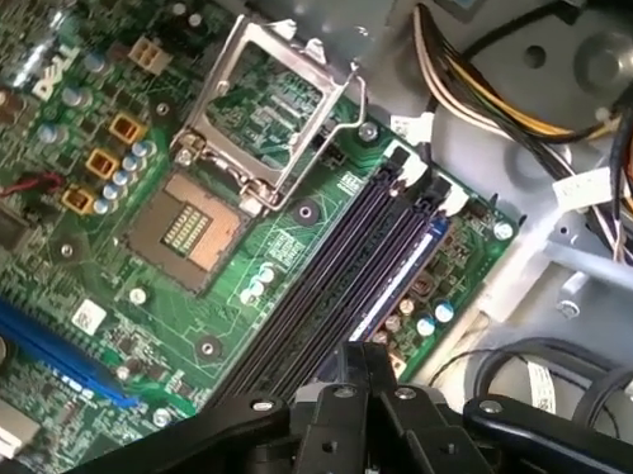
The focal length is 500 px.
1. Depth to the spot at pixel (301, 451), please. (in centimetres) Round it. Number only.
9
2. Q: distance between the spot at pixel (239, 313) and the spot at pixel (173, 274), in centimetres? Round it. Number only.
3
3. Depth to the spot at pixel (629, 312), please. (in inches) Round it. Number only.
9
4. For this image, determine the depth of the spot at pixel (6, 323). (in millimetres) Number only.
215
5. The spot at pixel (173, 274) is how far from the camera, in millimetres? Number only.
218
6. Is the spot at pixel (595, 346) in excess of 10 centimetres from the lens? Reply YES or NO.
YES
